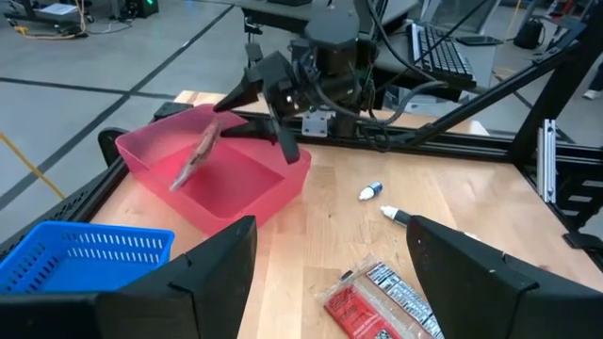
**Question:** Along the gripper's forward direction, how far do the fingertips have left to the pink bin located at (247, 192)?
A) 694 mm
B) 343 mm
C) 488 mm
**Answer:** B)

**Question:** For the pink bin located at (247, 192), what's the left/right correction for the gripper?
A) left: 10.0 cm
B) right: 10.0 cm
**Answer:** A)

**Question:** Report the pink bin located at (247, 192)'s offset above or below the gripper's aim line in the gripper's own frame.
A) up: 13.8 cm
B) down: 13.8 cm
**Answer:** B)

